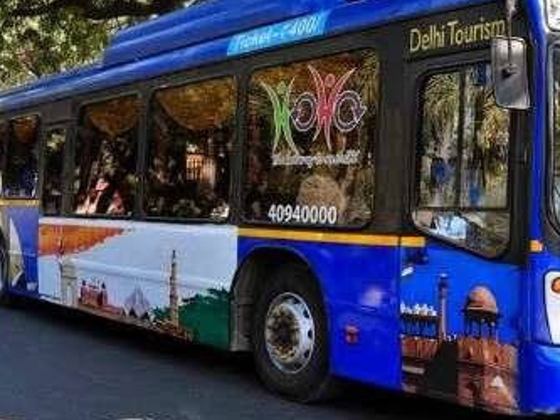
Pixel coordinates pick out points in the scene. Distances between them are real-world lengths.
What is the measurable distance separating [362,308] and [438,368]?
30.7 inches

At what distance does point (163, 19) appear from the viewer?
9523 mm

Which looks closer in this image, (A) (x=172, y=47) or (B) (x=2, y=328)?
(A) (x=172, y=47)

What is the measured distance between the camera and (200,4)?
8972mm

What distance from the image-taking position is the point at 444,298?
5.82m

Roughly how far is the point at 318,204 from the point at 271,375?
57.2 inches

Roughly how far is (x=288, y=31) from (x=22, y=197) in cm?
589

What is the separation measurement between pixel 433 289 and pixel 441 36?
5.14 ft

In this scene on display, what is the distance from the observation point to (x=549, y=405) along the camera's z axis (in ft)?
17.2

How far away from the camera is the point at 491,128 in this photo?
18.4 ft

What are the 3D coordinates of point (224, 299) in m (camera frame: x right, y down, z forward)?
(-0.44, 0.72, 7.83)

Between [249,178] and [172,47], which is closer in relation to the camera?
[249,178]

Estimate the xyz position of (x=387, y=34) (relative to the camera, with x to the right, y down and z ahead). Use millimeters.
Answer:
(712, -1163, 6379)

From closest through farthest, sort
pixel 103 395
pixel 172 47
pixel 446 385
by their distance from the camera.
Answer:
1. pixel 446 385
2. pixel 103 395
3. pixel 172 47

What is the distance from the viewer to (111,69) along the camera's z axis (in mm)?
10109

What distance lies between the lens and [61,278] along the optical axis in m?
10.9

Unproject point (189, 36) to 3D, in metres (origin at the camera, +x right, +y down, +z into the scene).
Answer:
(-0.83, -1.59, 8.87)

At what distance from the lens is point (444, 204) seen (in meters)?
5.89

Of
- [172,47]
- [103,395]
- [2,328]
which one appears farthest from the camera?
[2,328]

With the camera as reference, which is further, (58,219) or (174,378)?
(58,219)

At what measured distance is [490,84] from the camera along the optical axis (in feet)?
18.6

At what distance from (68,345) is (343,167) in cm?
438

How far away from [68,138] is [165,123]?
2359 millimetres
